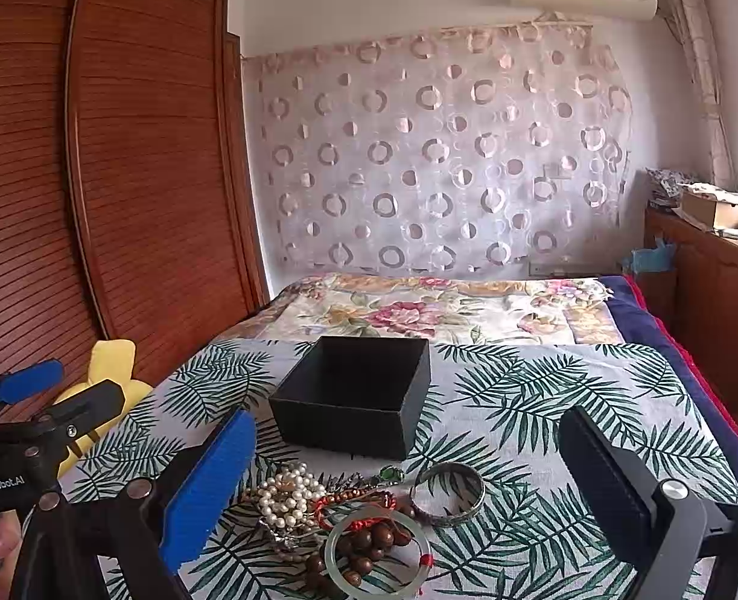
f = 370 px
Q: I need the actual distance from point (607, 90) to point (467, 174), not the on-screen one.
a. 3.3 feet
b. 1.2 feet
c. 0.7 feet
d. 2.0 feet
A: a
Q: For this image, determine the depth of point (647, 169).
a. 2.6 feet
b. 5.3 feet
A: b
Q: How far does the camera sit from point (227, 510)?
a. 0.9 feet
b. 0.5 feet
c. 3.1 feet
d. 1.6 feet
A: a
